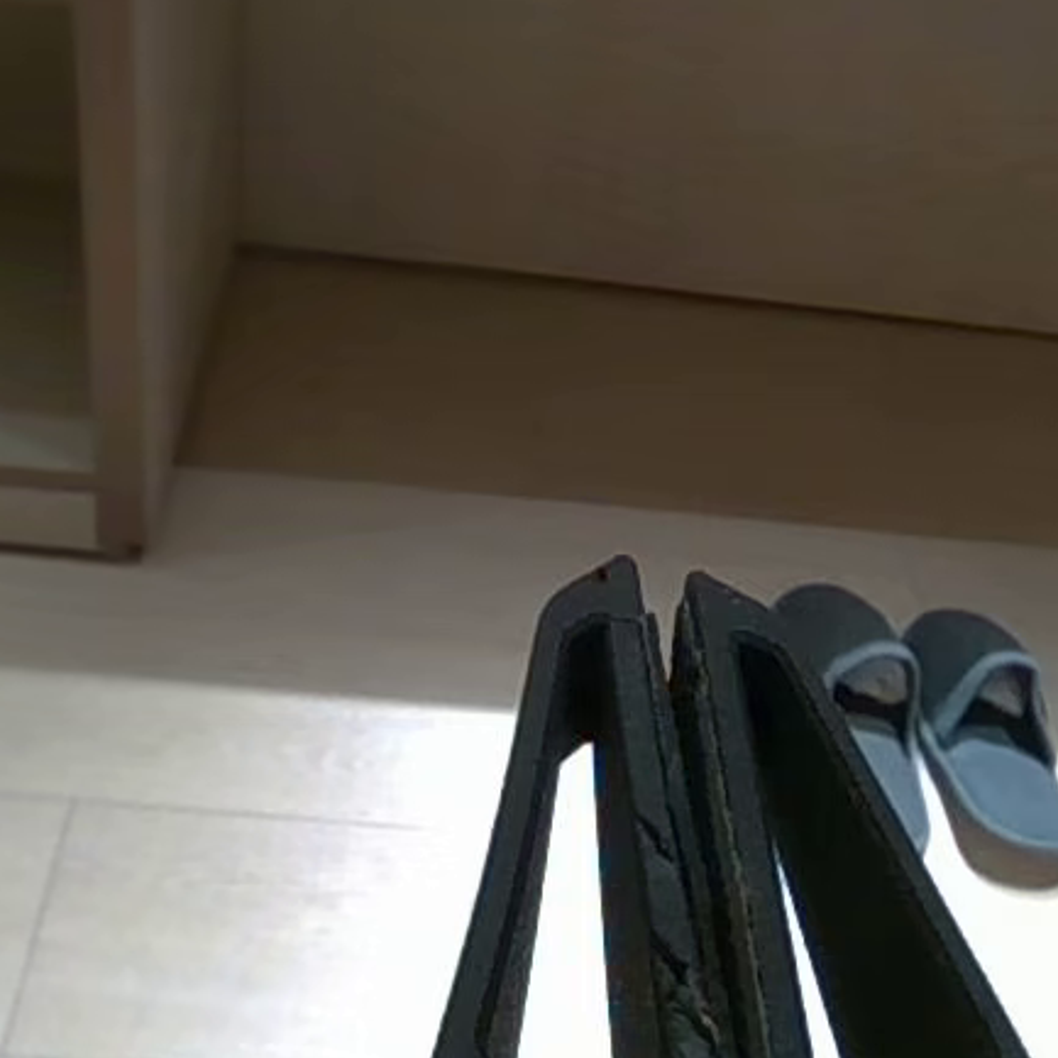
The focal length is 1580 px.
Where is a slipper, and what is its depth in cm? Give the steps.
Location: (983, 680)
Endpoints: (924, 754), (1047, 721)
Apparent span = √((1047 − 924)² + (754 − 721)²) = 127 px
Actual span ≈ 9.4 cm
Distance from the camera = focal length × actual span / apparent span = 1580 × 9.4 / 127 = 116.9 cm
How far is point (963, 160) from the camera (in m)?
1.53
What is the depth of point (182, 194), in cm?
116.1
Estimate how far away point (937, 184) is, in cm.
154.9
